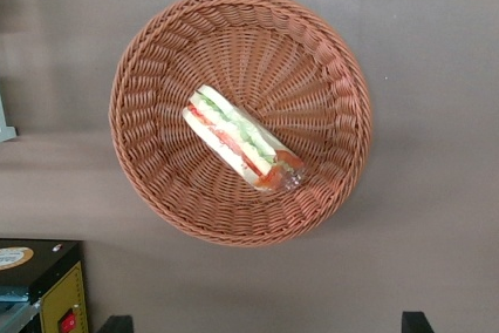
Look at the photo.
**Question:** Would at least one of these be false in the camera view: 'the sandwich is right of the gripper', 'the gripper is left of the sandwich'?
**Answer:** yes

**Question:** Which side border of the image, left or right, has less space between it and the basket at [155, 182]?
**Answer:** left

